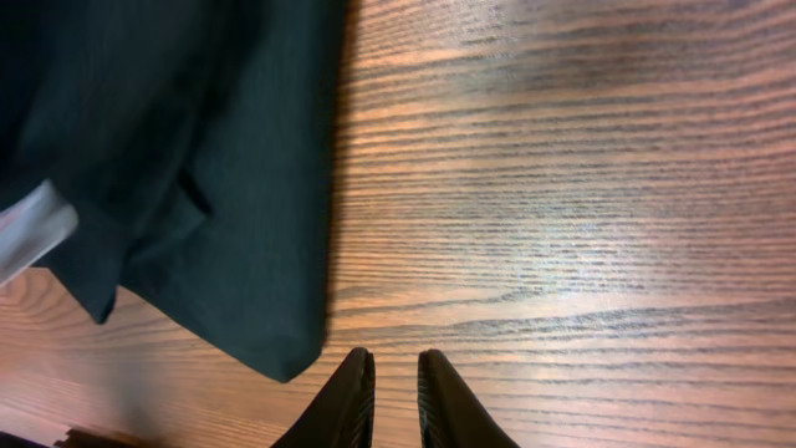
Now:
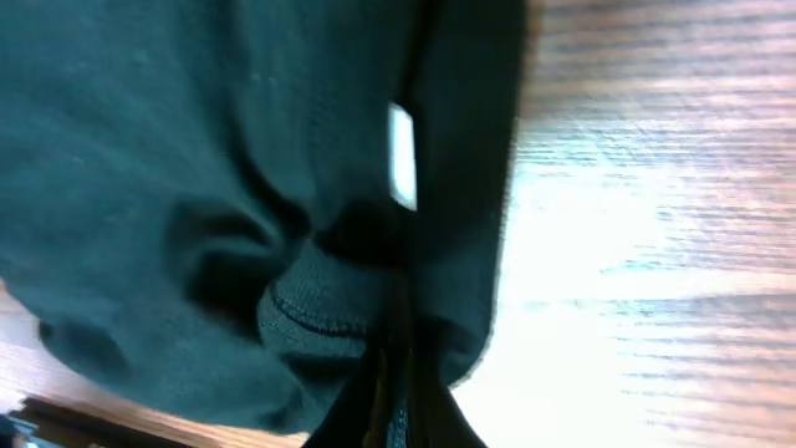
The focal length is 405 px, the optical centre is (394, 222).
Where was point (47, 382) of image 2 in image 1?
[87, 413]
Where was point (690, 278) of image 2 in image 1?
[569, 300]
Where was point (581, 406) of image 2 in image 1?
[516, 411]
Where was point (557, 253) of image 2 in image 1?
[470, 284]
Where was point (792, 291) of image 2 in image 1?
[641, 307]
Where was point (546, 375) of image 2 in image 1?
[484, 385]
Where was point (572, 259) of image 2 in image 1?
[481, 288]
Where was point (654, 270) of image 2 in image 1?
[542, 295]
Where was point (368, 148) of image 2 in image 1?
[320, 212]
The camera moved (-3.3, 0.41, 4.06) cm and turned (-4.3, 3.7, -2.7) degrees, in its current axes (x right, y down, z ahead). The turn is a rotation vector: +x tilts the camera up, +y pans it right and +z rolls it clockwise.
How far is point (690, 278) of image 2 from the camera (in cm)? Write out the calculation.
Same point in image 1: (569, 300)
Lens distortion: small
With the camera's turn undone = (569, 300) rotated by (4.3, -3.7, 2.7) degrees = (534, 275)
Parallax in x = 534 - 690 = -156 px
Pixels from centre = 534 - 394 = 140 px
Depth = (focal length * move right - pixels from centre * move ahead) / parallax = (405 * (-3.3) - 140 * 4.06) / (-156) = (-1336.5 - 568.4) / (-156) = -1904.9 / (-156) = 12.2 cm
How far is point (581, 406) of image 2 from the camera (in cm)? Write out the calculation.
Same point in image 1: (516, 411)
Lens distortion: small
With the camera's turn undone = (516, 411) rotated by (4.3, -3.7, 2.7) degrees = (477, 377)
Parallax in x = 477 - 581 = -104 px
Pixels from centre = 477 - 394 = 83 px
Depth = (focal length * move right - pixels from centre * move ahead) / parallax = (405 * (-3.3) - 83 * 4.06) / (-104) = (-1336.5 - 336.98) / (-104) = -1673.48 / (-104) = 16.1 cm
